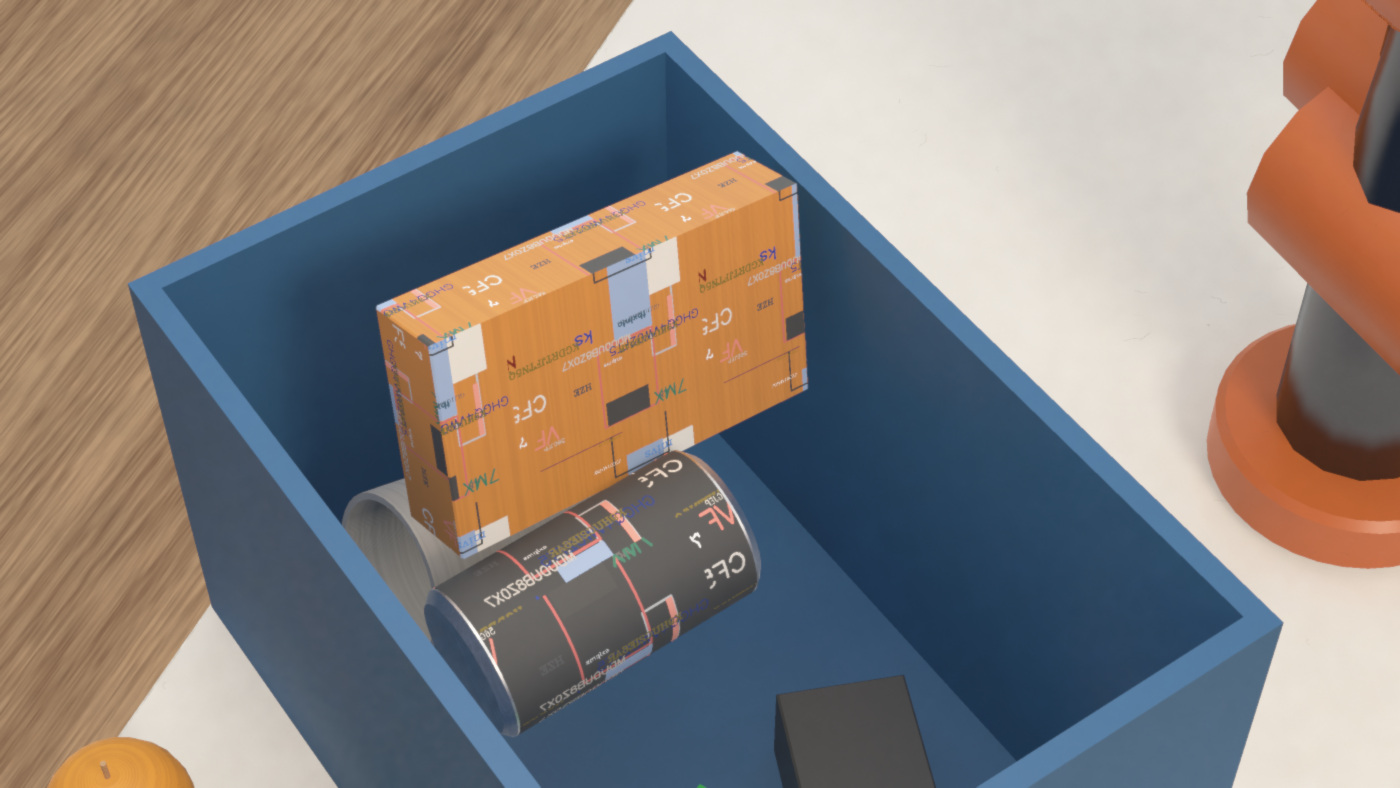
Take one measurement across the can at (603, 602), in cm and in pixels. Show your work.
True size ≈ 6.5 cm
Edge pixels: (552, 519), (638, 660)
Size in pixels = sqrt((638 - 552)^2 + (660 - 519)^2) = 165 px
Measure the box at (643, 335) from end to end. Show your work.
True size ≈ 17.9 cm
Edge pixels: (398, 441), (800, 269)
Size in pixels = sqrt((800 - 398)^2 + (441 - 269)^2) = 437 px
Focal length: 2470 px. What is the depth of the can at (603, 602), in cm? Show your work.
Distance from the camera = focal length * true size / size in pixels = 2470 * 6.5 / 165 = 97.3 cm
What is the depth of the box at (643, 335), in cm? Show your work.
Distance from the camera = focal length * true size / size in pixels = 2470 * 17.9 / 437 = 101.2 cm
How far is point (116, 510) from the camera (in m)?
2.051
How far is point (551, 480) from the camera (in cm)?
96.7
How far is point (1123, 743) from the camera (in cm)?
85.3
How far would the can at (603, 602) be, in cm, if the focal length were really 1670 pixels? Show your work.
Distance from the camera = focal length * true size / size in pixels = 1670 * 6.5 / 165 = 65.8 cm
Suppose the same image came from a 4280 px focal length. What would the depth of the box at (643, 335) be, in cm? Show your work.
Distance from the camera = focal length * true size / size in pixels = 4280 * 17.9 / 437 = 175.3 cm
